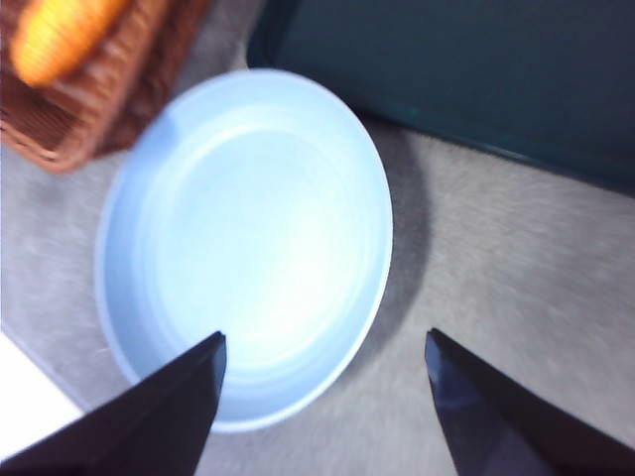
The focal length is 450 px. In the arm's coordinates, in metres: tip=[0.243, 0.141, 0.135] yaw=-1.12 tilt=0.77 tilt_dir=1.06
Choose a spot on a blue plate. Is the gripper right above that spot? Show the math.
Blue plate: pixel (248, 249)
Going straight down, the gripper lands at: (433, 346)
Error right in the image ≈ -0.109 m
Error up in the image ≈ 0.056 m
Image right, in the arm's axes = (cos(yaw), sin(yaw)) = (cos(-1.12), sin(-1.12)) = (0.436, -0.900)
Image up, in the arm's axes = (-sin(yaw), cos(yaw)) = (0.900, 0.436)
Move = error right × image right + error up × image up = -0.109 × (0.436, -0.900) + 0.056 × (0.900, 0.436) = (0.003, 0.123) m
Target = tip + move = (0.243, 0.141) + (0.003, 0.123) = (0.246, 0.264) m
Length of the move = √(0.003² + 0.123²) = 0.123 m
Lined up (within 0.02 m)? 0.123 ≥ 0.02, so no
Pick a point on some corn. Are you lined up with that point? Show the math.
Corn: pixel (59, 35)
Going straight down, the gripper lands at: (433, 346)
Error right in the image ≈ -0.244 m
Error up in the image ≈ 0.214 m
Image right, in the arm's axes = (cos(yaw), sin(yaw)) = (cos(-1.12), sin(-1.12)) = (0.436, -0.900)
Image up, in the arm's axes = (-sin(yaw), cos(yaw)) = (0.900, 0.436)
Move = error right × image right + error up × image up = -0.244 × (0.436, -0.900) + 0.214 × (0.900, 0.436) = (0.086, 0.313) m
Target = tip + move = (0.243, 0.141) + (0.086, 0.313) = (0.329, 0.454) m
Length of the move = √(0.086² + 0.313²) = 0.325 m
Lined up (within 0.02 m)? 0.325 ≥ 0.02, so no
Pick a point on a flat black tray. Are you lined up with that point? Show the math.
Flat black tray: pixel (476, 69)
Going straight down, the gripper lands at: (433, 346)
Error right in the image ≈ 0.030 m
Error up in the image ≈ 0.135 m
Image right, in the arm's axes = (cos(yaw), sin(yaw)) = (cos(-1.12), sin(-1.12)) = (0.436, -0.900)
Image up, in the arm's axes = (-sin(yaw), cos(yaw)) = (0.900, 0.436)
Move = error right × image right + error up × image up = 0.030 × (0.436, -0.900) + 0.135 × (0.900, 0.436) = (0.135, 0.032) m
Target = tip + move = (0.243, 0.141) + (0.135, 0.032) = (0.378, 0.173) m
Length of the move = √(0.135² + 0.032²) = 0.139 m
Lined up (within 0.02 m)? 0.139 ≥ 0.02, so no
